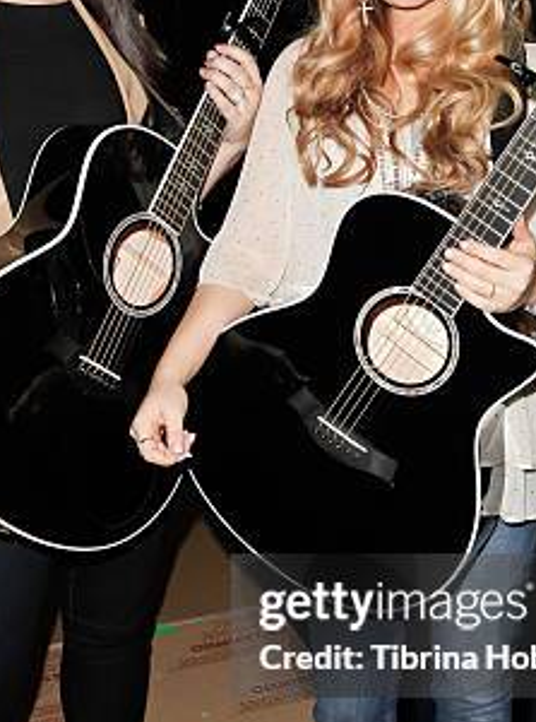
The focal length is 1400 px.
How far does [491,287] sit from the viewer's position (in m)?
1.61

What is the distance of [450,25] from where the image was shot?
1749mm

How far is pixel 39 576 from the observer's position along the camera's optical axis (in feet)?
6.02

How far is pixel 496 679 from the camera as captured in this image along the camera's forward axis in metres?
1.92

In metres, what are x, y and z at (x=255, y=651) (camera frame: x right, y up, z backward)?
(-0.02, -0.60, -2.88)

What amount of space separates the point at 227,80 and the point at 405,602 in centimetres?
73

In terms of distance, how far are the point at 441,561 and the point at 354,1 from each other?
734 mm

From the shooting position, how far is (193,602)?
3081mm

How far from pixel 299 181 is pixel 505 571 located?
58 cm

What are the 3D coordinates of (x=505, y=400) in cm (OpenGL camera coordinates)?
(29, -5, -172)

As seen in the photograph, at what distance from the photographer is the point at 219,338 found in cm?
185

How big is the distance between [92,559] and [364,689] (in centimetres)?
43

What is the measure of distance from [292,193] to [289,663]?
4.26 ft

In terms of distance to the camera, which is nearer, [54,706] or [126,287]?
[126,287]

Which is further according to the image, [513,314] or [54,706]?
[54,706]

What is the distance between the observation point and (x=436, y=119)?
174 cm

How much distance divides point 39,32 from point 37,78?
6 centimetres

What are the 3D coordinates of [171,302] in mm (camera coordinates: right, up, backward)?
(-131, 80, -1915)

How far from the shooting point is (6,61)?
5.95 feet

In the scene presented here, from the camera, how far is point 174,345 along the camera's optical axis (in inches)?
73.1

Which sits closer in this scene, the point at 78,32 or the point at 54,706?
the point at 78,32
